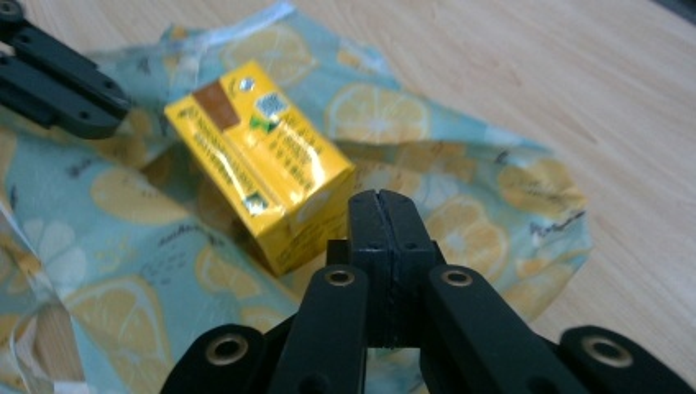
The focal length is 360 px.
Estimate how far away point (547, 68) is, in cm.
29.5
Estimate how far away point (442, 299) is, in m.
0.064
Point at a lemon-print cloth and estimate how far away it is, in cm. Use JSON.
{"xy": [119, 215], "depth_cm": 11.2}
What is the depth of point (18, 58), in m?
0.134
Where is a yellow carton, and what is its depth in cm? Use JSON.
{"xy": [281, 174], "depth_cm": 11.7}
